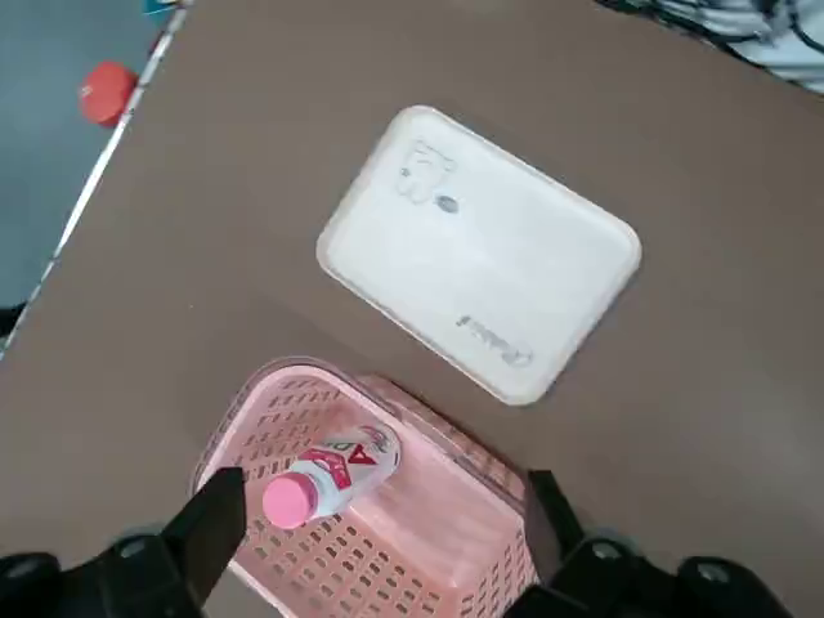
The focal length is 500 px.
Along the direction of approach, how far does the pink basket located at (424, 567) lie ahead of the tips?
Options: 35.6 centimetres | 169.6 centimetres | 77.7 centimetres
35.6 centimetres
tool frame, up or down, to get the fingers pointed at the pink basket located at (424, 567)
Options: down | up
down
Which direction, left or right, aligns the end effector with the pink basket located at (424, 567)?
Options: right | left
right
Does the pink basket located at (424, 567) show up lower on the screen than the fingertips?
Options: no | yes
yes
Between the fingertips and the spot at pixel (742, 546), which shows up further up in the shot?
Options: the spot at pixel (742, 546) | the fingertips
the fingertips
